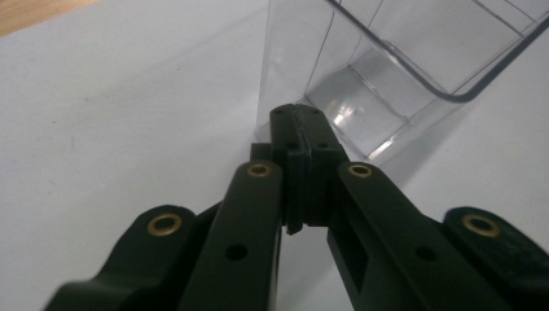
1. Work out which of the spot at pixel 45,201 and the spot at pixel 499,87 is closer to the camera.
spot at pixel 45,201
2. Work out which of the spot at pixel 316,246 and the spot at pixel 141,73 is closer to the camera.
spot at pixel 316,246
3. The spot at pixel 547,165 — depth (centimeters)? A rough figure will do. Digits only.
18
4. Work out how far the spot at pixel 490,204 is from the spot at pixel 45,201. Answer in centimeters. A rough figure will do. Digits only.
24
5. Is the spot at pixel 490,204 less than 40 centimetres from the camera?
Yes.
